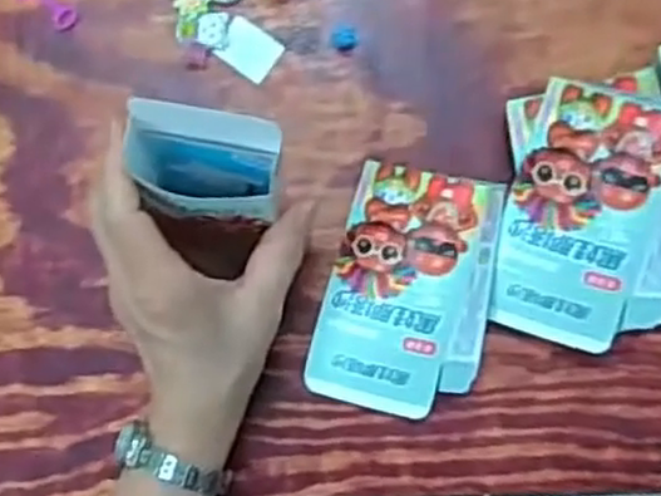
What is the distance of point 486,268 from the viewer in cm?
45.0

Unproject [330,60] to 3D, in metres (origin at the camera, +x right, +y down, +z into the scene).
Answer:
(-0.001, -0.099, 0.491)

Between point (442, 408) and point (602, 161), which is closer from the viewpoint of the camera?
point (602, 161)

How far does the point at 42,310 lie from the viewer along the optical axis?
1.575ft

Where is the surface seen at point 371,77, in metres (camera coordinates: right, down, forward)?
(0.021, -0.090, 0.490)

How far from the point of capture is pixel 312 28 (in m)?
0.492

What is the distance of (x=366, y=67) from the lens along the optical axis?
490 millimetres

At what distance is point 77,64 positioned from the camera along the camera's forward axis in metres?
0.489

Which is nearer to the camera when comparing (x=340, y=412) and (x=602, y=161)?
(x=602, y=161)

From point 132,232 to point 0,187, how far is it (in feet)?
0.443

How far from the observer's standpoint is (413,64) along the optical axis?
0.490 m

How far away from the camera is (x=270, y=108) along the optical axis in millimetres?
493

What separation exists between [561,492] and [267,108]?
248 millimetres

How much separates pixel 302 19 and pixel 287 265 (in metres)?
0.145

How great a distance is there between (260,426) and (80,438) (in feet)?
0.317

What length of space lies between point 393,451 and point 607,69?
0.726 feet

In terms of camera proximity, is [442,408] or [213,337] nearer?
[213,337]

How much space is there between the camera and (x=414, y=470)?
469 mm

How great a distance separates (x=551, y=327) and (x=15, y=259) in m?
0.279

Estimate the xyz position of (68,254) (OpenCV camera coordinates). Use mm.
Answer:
(-141, 3, 479)

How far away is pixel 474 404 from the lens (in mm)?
476
